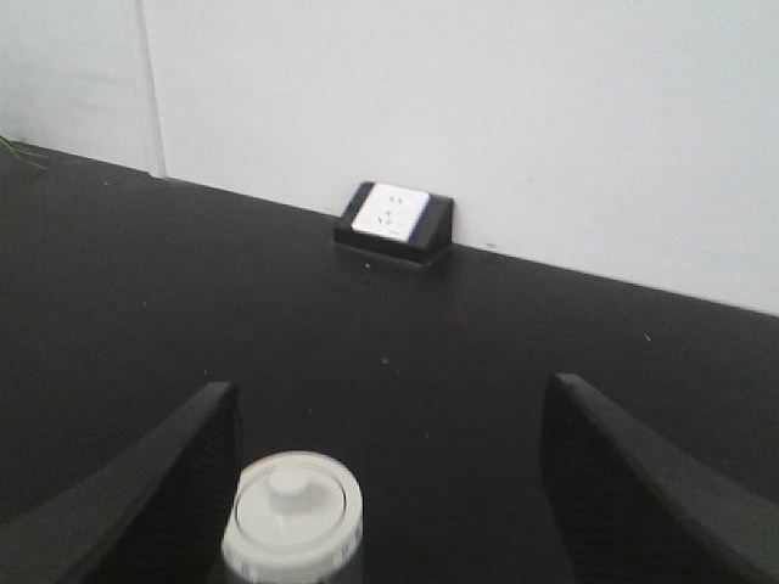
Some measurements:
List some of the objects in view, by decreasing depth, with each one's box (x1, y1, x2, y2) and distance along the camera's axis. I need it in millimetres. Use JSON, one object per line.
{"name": "green plant", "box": [0, 135, 47, 170], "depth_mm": 1194}
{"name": "white round container", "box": [222, 451, 363, 584], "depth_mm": 330}

